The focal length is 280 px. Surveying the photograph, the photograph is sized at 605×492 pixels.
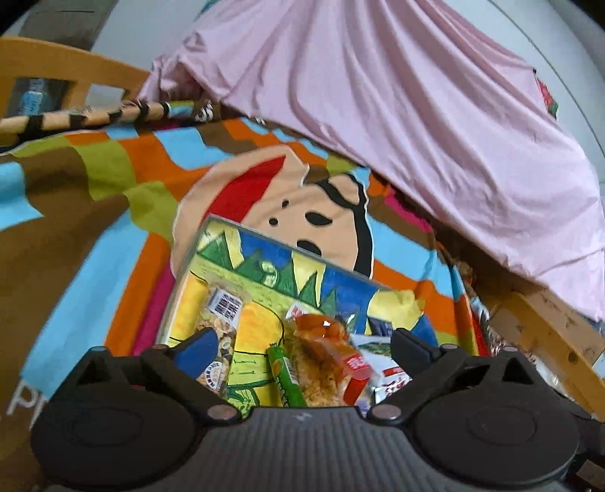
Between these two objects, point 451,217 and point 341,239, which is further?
point 451,217

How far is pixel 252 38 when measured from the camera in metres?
0.56

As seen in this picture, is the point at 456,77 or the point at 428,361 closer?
the point at 428,361

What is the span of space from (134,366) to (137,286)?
157 millimetres

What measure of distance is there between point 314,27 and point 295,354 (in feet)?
2.71

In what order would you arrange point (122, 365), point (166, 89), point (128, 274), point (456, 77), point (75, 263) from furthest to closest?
point (456, 77)
point (166, 89)
point (128, 274)
point (75, 263)
point (122, 365)

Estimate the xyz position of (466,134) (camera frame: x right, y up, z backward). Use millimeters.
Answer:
(393, 310, -546)

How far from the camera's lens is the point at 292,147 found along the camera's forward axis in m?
0.51

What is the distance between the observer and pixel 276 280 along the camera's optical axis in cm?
35.0

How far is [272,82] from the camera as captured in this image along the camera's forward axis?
61.6 cm

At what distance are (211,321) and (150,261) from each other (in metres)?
0.09

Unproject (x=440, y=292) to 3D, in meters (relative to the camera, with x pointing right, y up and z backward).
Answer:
(0.267, -0.059, -0.505)

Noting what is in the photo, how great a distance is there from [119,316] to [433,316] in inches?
18.45

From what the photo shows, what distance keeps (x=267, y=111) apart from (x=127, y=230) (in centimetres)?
50.5

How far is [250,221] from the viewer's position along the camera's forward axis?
1.214ft

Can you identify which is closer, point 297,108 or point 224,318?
point 224,318

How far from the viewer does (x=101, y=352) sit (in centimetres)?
7.8

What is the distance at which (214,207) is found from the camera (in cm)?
35.0

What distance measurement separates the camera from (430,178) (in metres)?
0.59

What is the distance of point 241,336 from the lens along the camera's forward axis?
0.26m

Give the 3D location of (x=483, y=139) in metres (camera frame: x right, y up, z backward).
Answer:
(0.444, 0.307, -0.543)

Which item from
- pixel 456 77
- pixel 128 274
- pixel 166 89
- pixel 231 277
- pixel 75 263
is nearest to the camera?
pixel 75 263

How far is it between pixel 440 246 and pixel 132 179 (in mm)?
638
